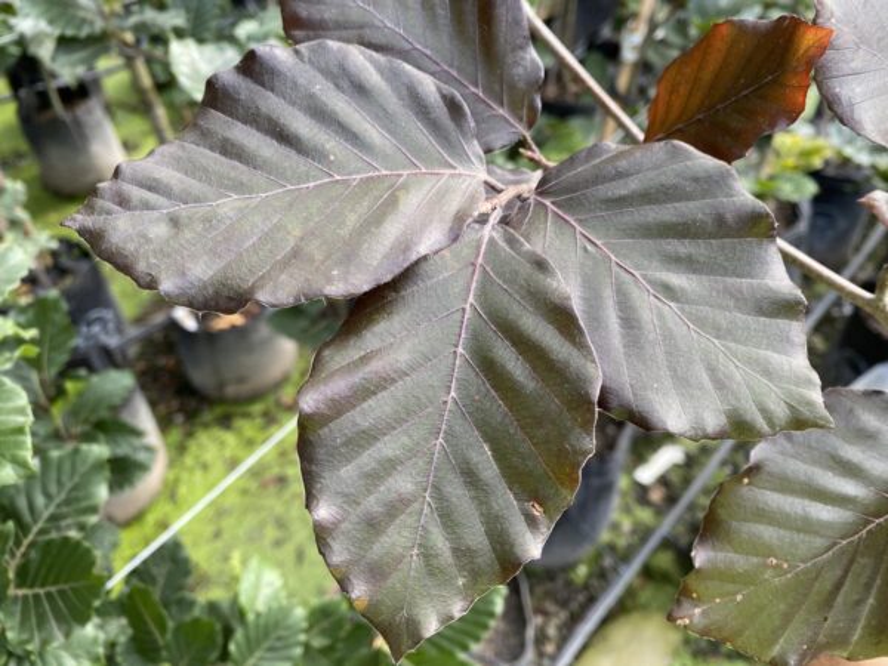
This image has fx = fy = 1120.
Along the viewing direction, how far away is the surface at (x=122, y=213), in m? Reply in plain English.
From where the picture was taken, the surface at (x=122, y=213) is about 0.231 metres away.

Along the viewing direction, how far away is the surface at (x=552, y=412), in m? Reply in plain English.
From where the picture was taken, the surface at (x=552, y=412) is about 0.234 metres away.

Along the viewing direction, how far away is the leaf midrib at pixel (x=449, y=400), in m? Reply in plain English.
From where the picture was taken, the leaf midrib at pixel (x=449, y=400) is about 0.235 metres away.

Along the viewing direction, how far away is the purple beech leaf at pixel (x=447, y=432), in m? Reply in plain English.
From where the picture was taken, the purple beech leaf at pixel (x=447, y=432) is about 0.234 metres away.

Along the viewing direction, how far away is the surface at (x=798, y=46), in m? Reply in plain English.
From where the picture was taken, the surface at (x=798, y=46) is about 0.248 metres away.

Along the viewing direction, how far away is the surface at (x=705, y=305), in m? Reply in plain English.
From where the picture was taken, the surface at (x=705, y=305) is about 0.239 metres away.

